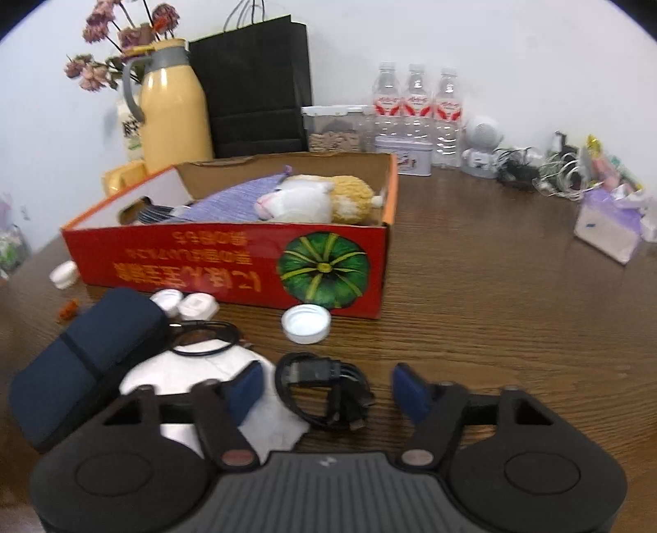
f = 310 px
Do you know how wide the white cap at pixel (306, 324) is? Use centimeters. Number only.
3.1
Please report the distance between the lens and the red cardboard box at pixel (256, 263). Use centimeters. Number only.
19.9
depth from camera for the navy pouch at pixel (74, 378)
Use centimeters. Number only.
12.9
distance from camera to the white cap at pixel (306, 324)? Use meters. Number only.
0.196
